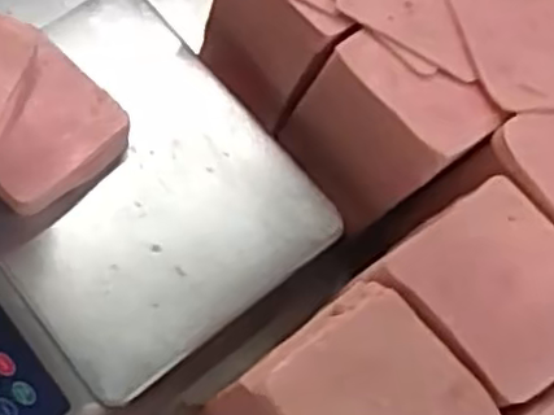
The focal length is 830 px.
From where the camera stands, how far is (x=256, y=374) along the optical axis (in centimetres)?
44.6

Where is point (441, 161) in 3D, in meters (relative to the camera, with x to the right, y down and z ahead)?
(0.084, -0.026, 0.491)

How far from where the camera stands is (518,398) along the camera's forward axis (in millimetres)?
452

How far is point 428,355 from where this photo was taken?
448 millimetres

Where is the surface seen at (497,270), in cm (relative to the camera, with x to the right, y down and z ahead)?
(10.7, 3.1, 47.4)

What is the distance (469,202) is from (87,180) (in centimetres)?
21.0

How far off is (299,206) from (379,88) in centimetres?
9.0

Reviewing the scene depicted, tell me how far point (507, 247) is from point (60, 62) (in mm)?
266

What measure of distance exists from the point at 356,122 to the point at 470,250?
0.326 feet

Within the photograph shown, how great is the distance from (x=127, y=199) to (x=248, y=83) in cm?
13.0

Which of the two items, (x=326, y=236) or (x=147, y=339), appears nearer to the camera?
(x=147, y=339)

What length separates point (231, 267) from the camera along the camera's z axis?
19.89 inches

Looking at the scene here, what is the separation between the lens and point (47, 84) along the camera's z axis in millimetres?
481

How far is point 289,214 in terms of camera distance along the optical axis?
20.78 inches

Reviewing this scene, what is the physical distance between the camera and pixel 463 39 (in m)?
0.507

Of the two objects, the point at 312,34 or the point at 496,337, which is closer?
the point at 496,337

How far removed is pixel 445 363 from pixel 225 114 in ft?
0.650

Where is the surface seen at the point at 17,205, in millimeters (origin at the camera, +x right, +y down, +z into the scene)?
(-149, 0, 462)

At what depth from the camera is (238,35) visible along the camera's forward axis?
566 mm

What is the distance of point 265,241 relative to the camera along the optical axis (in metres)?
0.515

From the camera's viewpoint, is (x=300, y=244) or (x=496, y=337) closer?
(x=496, y=337)
